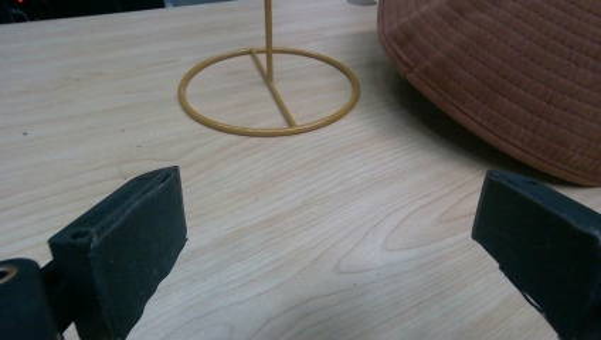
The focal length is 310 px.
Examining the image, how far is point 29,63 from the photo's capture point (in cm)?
31.4

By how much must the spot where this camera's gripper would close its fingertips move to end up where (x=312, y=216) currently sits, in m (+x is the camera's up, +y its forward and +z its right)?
(-0.018, 0.059, -0.003)

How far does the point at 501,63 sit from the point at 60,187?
28.3cm

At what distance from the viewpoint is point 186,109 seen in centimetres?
24.9

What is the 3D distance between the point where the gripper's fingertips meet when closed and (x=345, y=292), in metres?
0.056

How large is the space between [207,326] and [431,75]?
0.203 meters

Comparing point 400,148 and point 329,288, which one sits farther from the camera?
point 400,148

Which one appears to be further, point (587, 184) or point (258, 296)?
point (587, 184)

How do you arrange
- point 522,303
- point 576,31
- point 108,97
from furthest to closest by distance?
point 108,97 > point 576,31 > point 522,303

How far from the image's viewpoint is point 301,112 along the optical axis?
25.1 centimetres

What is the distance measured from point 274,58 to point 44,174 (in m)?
0.227

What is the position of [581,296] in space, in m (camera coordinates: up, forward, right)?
(-0.026, 0.062, 0.057)

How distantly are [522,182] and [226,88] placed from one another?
248mm

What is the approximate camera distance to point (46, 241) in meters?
0.156

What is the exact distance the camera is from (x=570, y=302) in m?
0.065

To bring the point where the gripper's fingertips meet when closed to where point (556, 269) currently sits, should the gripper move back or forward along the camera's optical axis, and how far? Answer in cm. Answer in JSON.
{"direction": "back", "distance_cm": 4.6}

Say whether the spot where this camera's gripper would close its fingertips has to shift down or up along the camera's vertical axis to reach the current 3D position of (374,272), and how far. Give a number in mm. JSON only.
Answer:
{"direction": "down", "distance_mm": 42}

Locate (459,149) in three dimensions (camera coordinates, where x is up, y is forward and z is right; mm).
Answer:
(15, 221, 115)

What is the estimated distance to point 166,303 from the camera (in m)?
0.134

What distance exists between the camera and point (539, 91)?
186 mm

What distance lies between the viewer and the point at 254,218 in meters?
0.171

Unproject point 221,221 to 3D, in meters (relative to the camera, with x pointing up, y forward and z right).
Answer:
(-0.028, 0.169, -0.043)

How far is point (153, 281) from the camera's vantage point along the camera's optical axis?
0.075 m

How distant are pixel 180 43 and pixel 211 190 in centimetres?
25.3

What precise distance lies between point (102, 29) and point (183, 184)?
33.1 centimetres

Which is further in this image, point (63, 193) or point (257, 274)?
point (63, 193)

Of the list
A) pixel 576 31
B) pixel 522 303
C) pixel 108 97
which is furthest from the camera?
pixel 108 97
